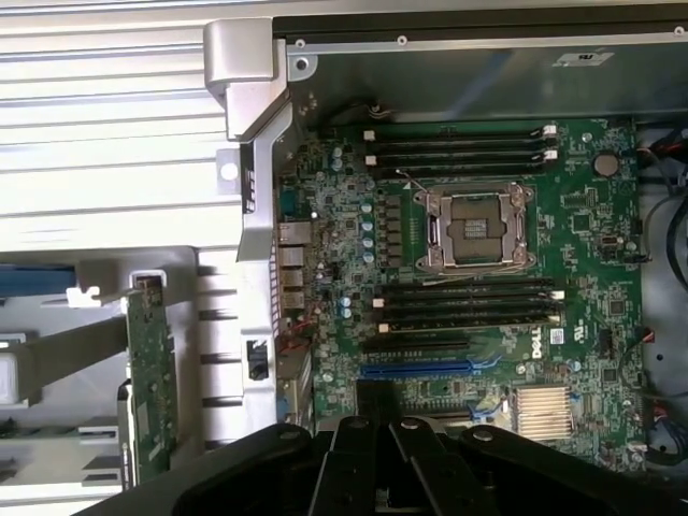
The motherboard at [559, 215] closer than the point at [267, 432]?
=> no
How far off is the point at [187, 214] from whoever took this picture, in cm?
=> 37.7 centimetres
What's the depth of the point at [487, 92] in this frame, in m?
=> 0.297 metres
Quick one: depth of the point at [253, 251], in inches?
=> 8.3 inches
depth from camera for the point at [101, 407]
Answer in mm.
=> 374 millimetres
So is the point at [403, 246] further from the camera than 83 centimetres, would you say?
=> no
